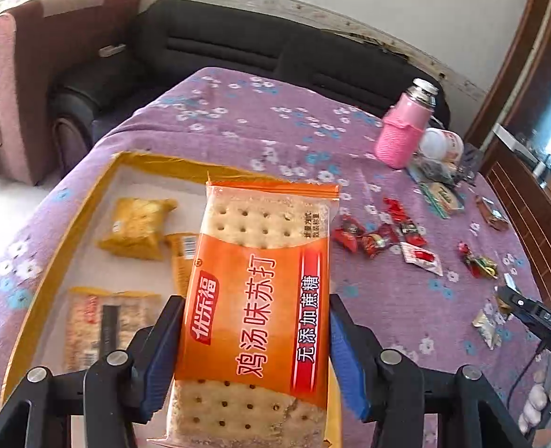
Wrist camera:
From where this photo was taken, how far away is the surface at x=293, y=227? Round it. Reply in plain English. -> The surface at x=293, y=227 is at a depth of 0.12 m.
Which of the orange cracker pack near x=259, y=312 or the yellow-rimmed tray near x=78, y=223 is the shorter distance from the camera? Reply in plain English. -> Between the orange cracker pack near x=259, y=312 and the yellow-rimmed tray near x=78, y=223, the one closer to the camera is the orange cracker pack.
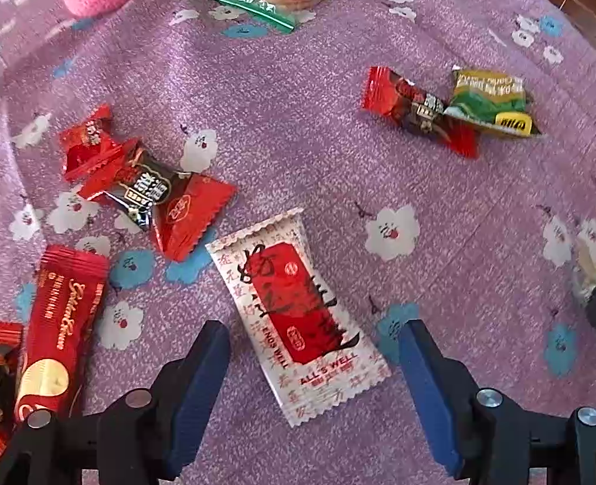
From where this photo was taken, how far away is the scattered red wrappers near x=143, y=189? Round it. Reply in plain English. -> The scattered red wrappers near x=143, y=189 is at a depth of 0.13 m.
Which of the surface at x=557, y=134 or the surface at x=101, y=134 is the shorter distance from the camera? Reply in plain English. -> Between the surface at x=557, y=134 and the surface at x=101, y=134, the one closer to the camera is the surface at x=101, y=134.
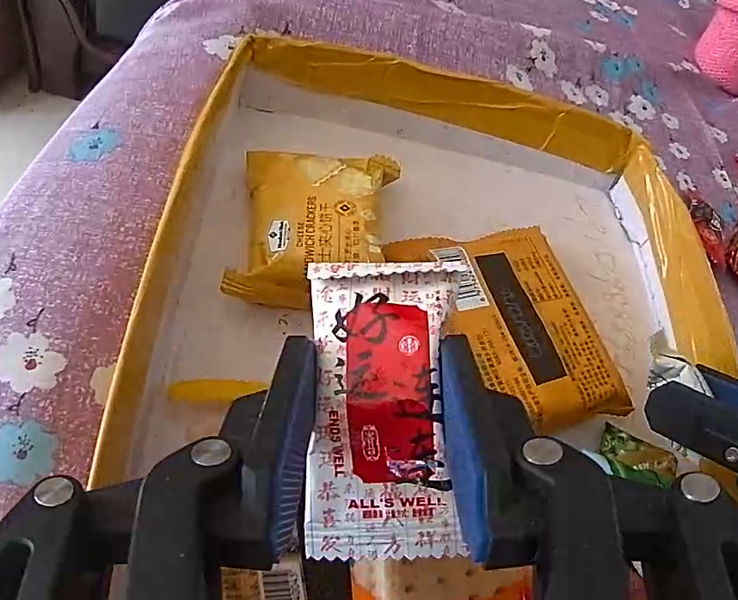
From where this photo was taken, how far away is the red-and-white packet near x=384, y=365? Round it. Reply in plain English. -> The red-and-white packet near x=384, y=365 is at a depth of 0.12 m.
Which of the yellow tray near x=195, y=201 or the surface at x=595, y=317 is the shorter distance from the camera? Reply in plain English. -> Between the yellow tray near x=195, y=201 and the surface at x=595, y=317, the one closer to the camera is the yellow tray near x=195, y=201.
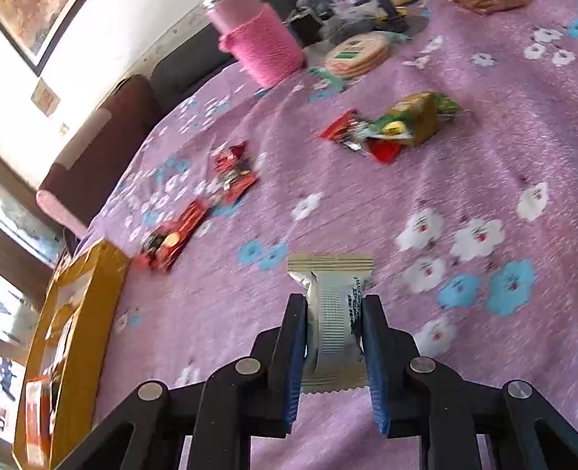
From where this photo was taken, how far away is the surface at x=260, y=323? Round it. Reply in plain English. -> The surface at x=260, y=323 is at a depth of 0.19 m.
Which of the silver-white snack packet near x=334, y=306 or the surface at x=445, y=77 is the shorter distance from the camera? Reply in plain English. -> Between the silver-white snack packet near x=334, y=306 and the surface at x=445, y=77, the one closer to the camera is the silver-white snack packet near x=334, y=306.
